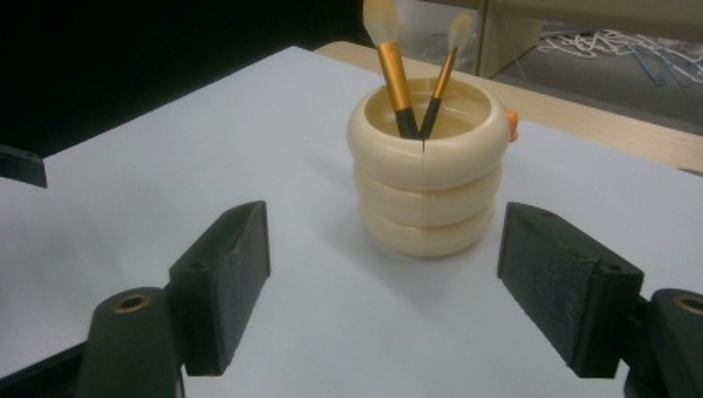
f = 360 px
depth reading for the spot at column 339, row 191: 329 mm
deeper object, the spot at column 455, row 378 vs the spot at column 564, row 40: the spot at column 564, row 40
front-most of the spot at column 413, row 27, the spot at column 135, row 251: the spot at column 135, row 251
